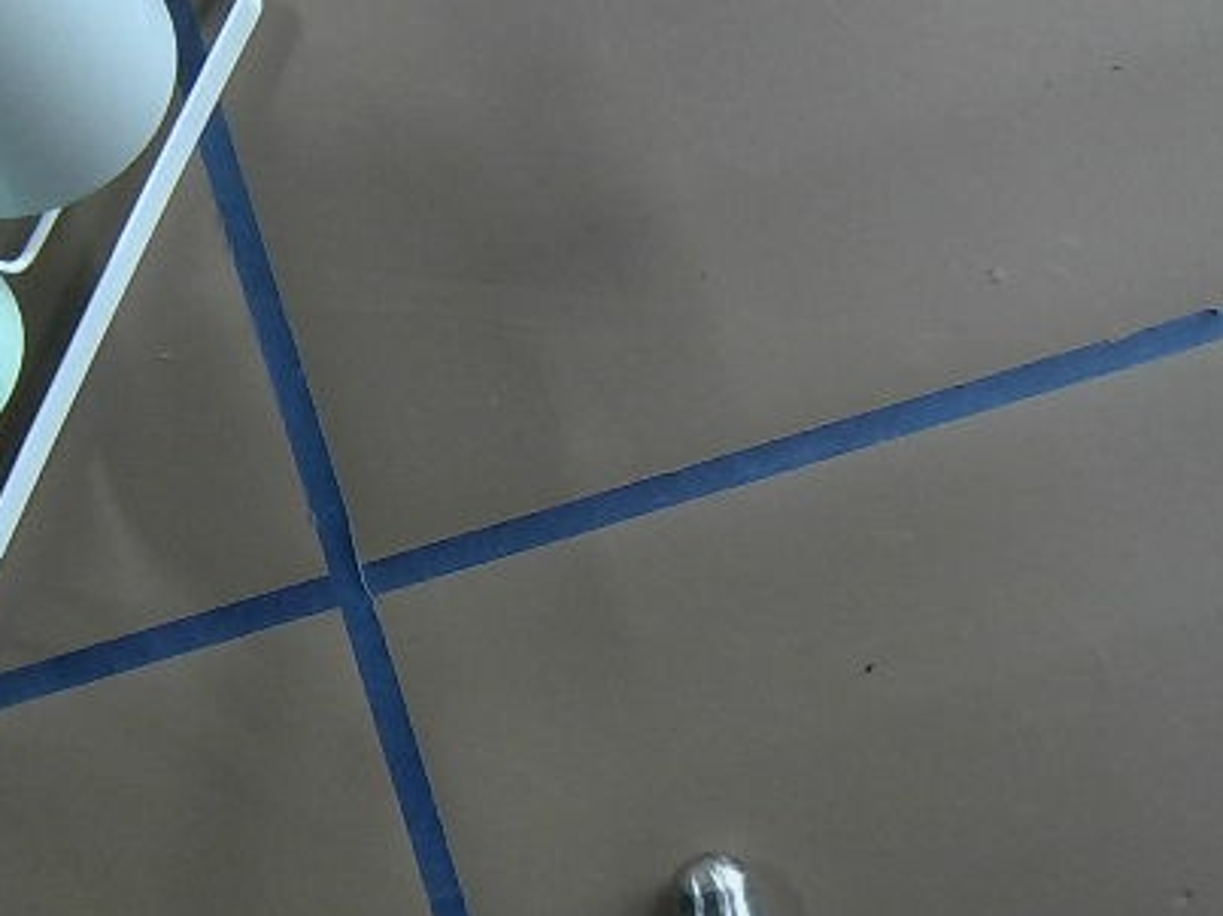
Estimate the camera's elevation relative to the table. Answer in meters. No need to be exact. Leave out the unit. 0.41
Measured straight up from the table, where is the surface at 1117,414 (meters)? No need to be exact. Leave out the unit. 0.00
